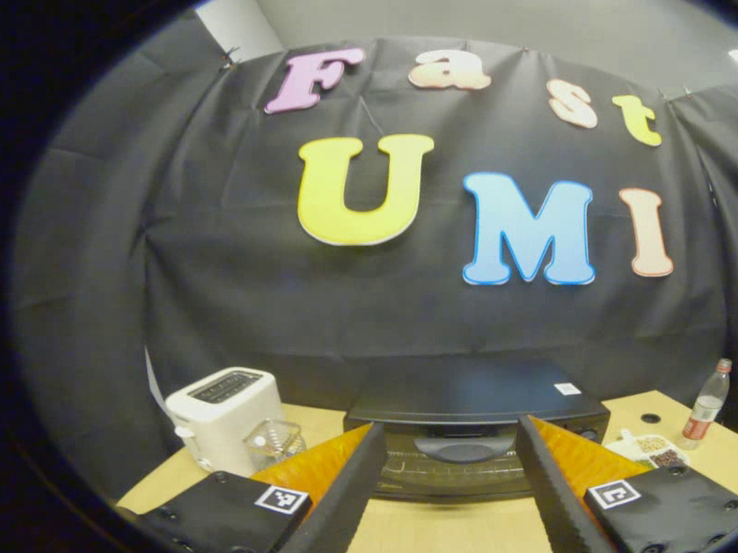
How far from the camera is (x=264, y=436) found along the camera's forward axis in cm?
43.2

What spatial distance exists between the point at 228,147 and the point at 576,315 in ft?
3.84

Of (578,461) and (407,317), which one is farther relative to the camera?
(407,317)

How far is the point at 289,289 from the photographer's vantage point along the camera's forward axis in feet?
2.35

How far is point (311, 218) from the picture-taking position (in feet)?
2.36

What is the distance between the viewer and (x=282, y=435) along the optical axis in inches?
17.30

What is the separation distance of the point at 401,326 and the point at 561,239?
47.7 cm

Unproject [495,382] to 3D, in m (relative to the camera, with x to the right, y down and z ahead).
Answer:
(0.196, 0.197, 0.412)

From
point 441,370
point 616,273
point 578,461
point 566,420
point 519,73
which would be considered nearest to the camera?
point 578,461

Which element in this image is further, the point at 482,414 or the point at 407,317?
the point at 407,317

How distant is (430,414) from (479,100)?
91.3 cm

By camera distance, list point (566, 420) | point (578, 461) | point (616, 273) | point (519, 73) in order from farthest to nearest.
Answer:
1. point (519, 73)
2. point (616, 273)
3. point (566, 420)
4. point (578, 461)

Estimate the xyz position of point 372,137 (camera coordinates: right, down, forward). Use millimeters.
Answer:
(-13, -433, 729)

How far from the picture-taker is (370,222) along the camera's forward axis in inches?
27.46

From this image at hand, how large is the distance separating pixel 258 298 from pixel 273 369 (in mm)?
210

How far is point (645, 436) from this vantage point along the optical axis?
305 millimetres

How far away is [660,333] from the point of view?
0.52m

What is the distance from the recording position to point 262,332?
2.367 feet

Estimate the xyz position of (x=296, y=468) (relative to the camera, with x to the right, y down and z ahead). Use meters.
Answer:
(-0.037, 0.088, 0.096)

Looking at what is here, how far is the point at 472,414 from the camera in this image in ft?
1.02

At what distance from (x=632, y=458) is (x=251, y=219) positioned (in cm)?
107.3

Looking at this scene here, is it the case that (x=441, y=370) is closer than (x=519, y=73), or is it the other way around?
(x=441, y=370)

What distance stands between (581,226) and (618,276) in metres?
0.19
